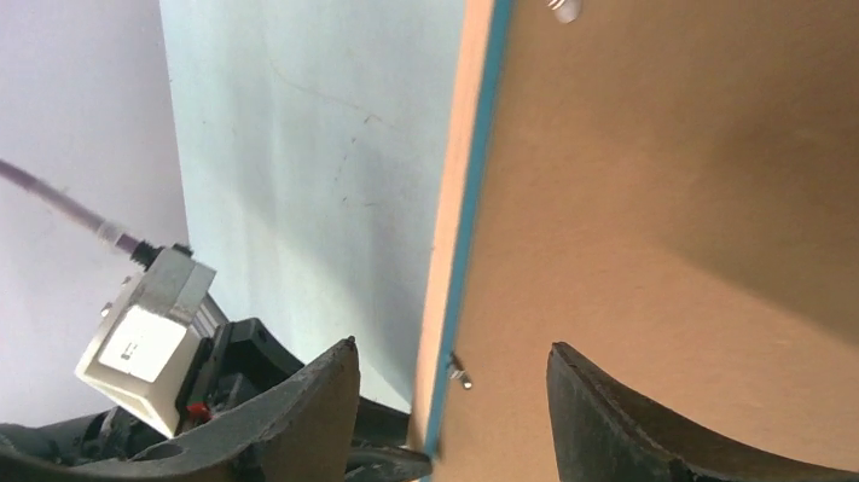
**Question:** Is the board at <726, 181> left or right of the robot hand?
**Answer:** For the board at <726, 181>, it's right.

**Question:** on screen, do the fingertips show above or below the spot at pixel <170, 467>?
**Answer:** In the photo, the fingertips are above the spot at pixel <170, 467>.

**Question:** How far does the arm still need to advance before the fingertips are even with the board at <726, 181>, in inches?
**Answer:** 1.4 inches from the fingertips.

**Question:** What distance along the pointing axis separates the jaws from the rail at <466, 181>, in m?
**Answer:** Approximately 0.095 metres.

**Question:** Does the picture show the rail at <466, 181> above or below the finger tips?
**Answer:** The rail at <466, 181> appears above the finger tips in the picture.

